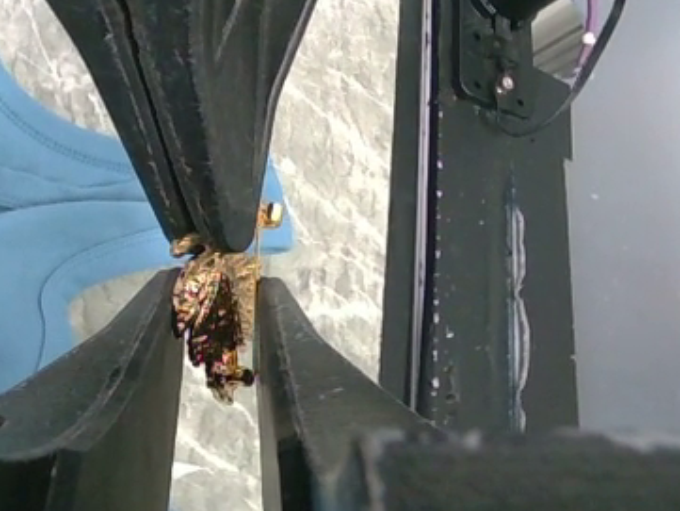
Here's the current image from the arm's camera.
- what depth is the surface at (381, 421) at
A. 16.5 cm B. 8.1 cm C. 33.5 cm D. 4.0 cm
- B
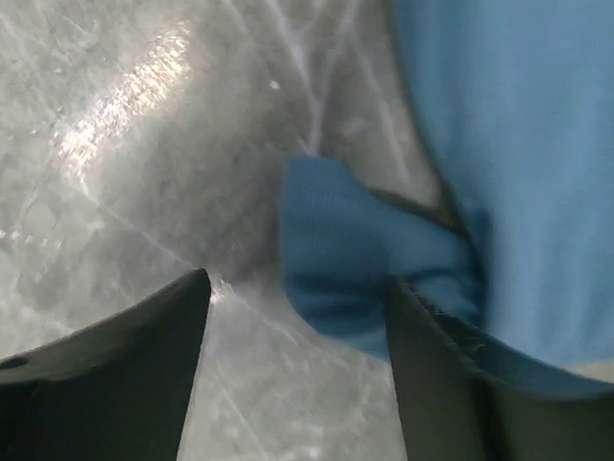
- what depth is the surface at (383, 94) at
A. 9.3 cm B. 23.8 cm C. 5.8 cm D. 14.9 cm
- D
